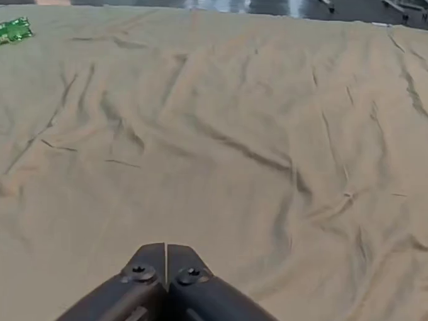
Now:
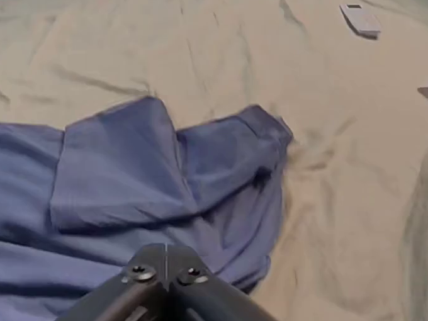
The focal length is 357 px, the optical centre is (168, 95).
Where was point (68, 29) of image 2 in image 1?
[200, 74]
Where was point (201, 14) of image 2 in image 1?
[334, 88]
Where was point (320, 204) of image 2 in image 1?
out of view
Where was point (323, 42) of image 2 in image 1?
out of view
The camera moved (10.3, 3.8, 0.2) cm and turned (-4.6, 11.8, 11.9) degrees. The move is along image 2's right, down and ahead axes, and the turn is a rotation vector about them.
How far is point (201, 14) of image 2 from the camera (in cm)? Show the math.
In image 1: (334, 88)
Lens distortion: too large to triangulate
Depth by eye ≈ 67.2 cm
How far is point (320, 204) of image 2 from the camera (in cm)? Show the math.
In image 1: out of view, so can't triangulate
Depth by eye ≈ 29.5 cm
